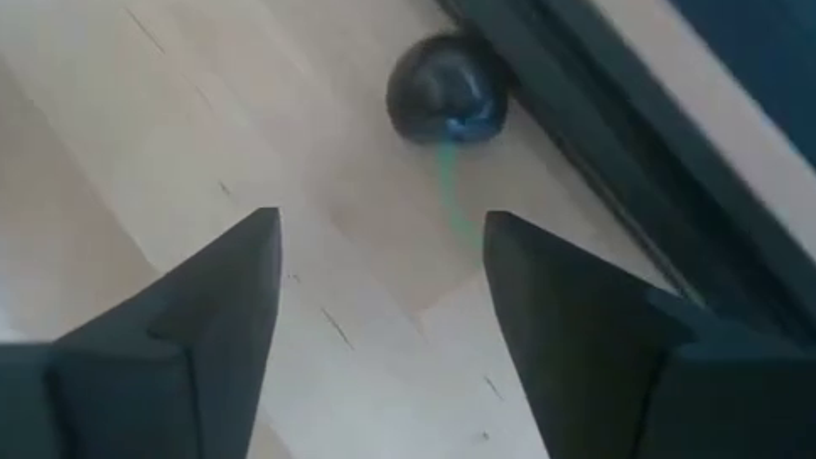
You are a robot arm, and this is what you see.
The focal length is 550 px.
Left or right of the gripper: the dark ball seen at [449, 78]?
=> Right
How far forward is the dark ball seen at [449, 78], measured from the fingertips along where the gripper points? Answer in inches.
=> 0.6 inches
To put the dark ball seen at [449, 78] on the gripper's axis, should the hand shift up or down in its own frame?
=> Up
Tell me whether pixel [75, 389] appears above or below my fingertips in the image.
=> Below
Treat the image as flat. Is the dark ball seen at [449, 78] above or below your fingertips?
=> Above
